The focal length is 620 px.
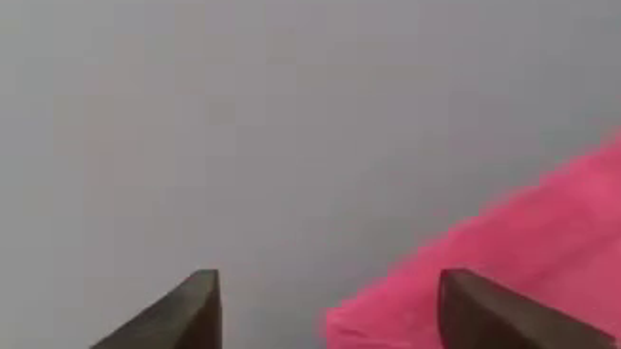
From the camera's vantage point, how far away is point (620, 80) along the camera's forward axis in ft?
0.399

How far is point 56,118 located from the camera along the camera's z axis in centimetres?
14.9

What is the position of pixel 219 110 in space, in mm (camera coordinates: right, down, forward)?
(-21, -14, 139)

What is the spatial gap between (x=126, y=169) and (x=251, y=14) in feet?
0.152

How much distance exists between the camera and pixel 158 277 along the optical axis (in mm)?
132

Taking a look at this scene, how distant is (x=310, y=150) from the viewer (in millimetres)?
132

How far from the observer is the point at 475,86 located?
0.419ft

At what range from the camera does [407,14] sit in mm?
135

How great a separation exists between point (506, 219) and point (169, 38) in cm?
8.7

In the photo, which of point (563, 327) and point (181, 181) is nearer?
point (563, 327)

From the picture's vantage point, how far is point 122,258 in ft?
0.444

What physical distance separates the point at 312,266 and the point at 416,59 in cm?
4.9

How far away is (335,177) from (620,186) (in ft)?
0.173

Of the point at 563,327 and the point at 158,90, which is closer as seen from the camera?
the point at 563,327

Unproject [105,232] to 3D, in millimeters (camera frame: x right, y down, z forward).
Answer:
(-47, 13, 138)

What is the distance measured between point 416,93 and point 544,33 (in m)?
0.027

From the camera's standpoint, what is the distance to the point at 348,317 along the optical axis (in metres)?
0.119

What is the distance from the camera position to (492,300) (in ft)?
0.295

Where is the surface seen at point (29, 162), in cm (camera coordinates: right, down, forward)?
(-6.9, -0.3, 14.7)

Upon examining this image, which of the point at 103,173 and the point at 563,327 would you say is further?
the point at 103,173
